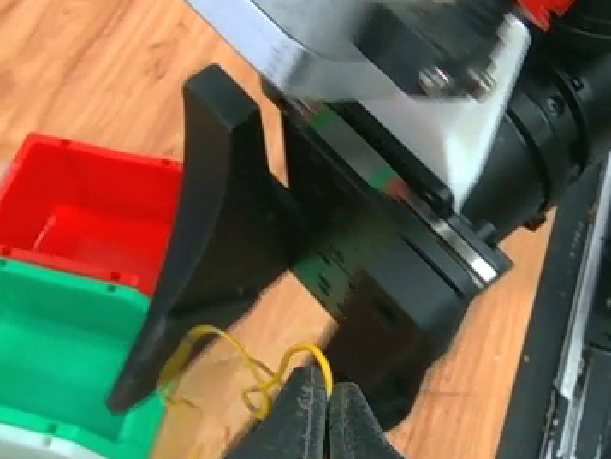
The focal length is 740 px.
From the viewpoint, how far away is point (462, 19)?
14.1 centimetres

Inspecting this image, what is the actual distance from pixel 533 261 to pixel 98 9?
21.02 inches

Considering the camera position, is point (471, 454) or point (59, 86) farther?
point (59, 86)

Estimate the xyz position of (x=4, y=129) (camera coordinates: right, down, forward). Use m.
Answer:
(-0.294, -0.096, 0.742)

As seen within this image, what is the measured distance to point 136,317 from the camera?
22.67 inches

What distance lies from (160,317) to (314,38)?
0.377 ft

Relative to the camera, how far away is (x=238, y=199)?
201mm

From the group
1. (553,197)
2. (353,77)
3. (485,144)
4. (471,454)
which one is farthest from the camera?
(471,454)

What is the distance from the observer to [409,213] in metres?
0.178

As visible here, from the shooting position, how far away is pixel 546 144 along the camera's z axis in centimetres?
20.8

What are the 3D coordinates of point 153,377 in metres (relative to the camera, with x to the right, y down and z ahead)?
(-0.049, 0.048, 0.235)

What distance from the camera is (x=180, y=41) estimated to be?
808 mm

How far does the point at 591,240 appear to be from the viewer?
26.62 inches

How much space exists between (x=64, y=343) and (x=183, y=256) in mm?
446

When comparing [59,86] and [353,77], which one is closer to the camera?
[353,77]

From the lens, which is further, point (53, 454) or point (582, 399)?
point (582, 399)

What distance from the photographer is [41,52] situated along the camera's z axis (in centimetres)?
79.8

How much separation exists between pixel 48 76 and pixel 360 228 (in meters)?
0.668

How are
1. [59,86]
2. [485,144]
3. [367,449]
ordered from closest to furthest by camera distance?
[367,449]
[485,144]
[59,86]

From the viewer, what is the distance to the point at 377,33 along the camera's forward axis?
13.2 centimetres

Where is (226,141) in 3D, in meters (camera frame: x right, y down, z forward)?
(-0.019, -0.021, 0.183)

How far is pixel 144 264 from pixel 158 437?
0.522 feet

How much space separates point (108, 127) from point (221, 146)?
1.935 ft
